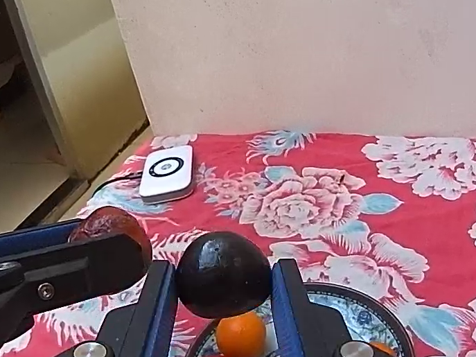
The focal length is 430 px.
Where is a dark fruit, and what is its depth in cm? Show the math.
Position in the image: (223, 276)
Edge pixels: (176, 275), (270, 275)
Apparent size = 270 - 176 = 94 px
True size ≈ 2.7 cm
Distance = focal length · true size / apparent size = 430 · 2.7 / 94 = 12.4 cm
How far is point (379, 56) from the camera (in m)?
0.430
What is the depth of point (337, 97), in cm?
47.5
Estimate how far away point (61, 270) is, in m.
0.115
